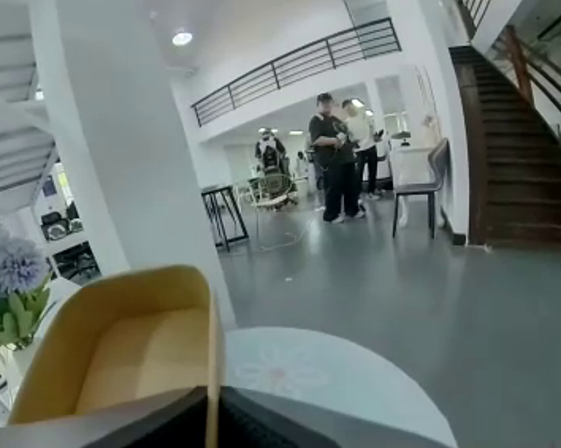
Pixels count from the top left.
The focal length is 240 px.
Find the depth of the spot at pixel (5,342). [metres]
around 0.14 metres
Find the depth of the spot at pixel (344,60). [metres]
around 4.68 metres
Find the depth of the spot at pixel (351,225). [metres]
around 2.85 metres
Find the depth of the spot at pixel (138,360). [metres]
around 0.12 metres
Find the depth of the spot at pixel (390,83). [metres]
around 4.42 metres
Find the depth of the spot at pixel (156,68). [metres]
around 0.49 metres
